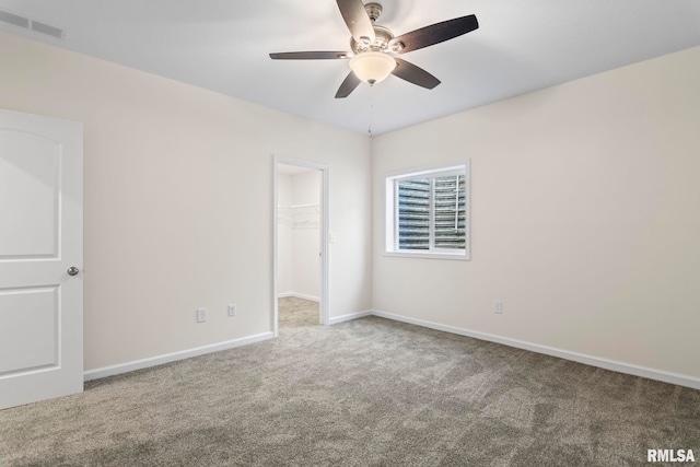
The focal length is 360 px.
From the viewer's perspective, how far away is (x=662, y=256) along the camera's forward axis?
2.89 metres

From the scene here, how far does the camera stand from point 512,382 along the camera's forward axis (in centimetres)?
286

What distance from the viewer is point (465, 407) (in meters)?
2.45

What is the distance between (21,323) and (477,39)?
12.6ft

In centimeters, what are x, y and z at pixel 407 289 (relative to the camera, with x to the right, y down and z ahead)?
(77, 75, 479)

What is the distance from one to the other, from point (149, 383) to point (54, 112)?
7.38 ft

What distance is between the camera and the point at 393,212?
516 centimetres

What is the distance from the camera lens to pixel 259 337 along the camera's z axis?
3.93 meters

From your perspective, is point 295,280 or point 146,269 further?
point 295,280

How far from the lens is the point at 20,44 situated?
2631 millimetres

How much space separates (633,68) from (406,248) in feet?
10.1

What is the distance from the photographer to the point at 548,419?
7.47 ft

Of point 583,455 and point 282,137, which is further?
point 282,137

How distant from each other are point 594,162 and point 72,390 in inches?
185

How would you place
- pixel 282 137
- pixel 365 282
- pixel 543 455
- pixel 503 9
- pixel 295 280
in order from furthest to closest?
pixel 295 280 → pixel 365 282 → pixel 282 137 → pixel 503 9 → pixel 543 455

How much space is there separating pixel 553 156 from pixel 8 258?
180 inches

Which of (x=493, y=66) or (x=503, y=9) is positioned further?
(x=493, y=66)

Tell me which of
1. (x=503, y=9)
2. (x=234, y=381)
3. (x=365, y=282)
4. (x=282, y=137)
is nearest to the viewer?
(x=503, y=9)

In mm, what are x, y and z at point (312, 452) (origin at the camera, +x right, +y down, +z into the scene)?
(-206, 1196, 1942)

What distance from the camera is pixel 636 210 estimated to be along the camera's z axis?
3.01m

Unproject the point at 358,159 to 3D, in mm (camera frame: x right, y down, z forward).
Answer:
(117, -1064, 5082)

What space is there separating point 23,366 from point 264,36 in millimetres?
2895

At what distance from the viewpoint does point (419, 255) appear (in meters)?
4.62
